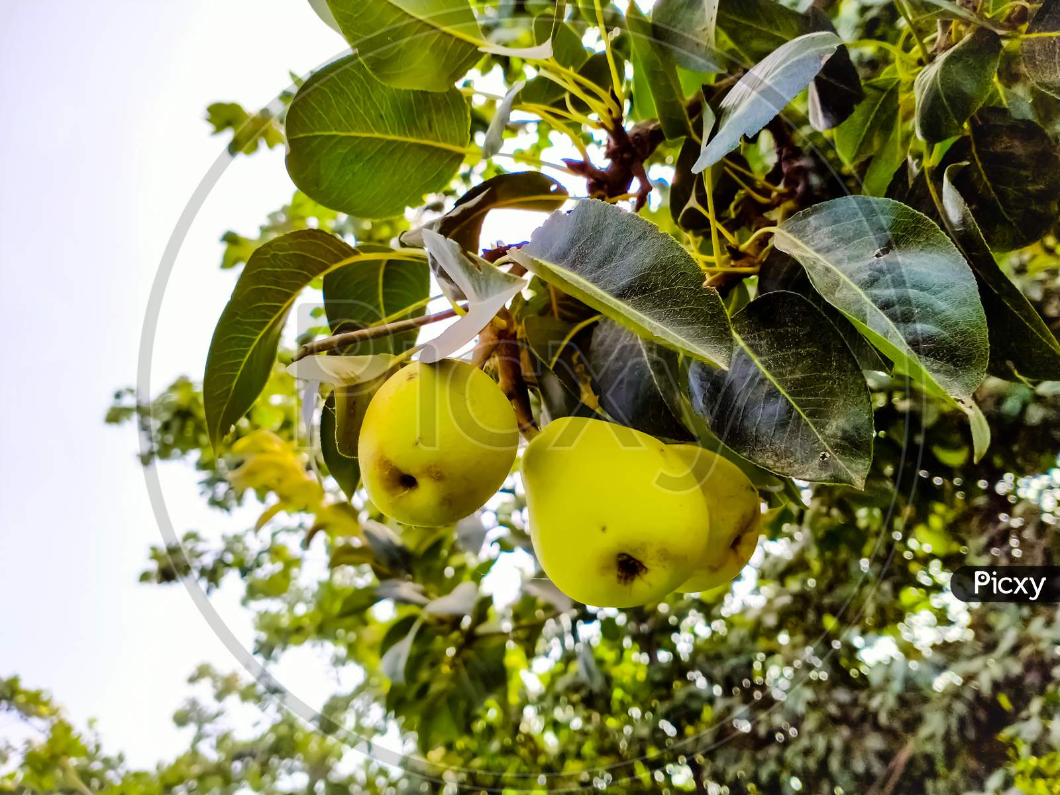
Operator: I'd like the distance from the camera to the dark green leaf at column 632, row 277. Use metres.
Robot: 0.297
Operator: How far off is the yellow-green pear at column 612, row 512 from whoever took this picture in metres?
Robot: 0.341
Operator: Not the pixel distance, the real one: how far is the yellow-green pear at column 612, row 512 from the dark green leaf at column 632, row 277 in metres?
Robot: 0.088
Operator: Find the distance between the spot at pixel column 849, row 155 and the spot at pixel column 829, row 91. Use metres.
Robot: 0.053
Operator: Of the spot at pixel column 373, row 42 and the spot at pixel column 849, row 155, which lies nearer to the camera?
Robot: spot at pixel column 373, row 42
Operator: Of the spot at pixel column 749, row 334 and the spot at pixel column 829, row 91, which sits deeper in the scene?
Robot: spot at pixel column 829, row 91
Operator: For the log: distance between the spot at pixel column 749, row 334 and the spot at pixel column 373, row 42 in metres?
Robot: 0.195
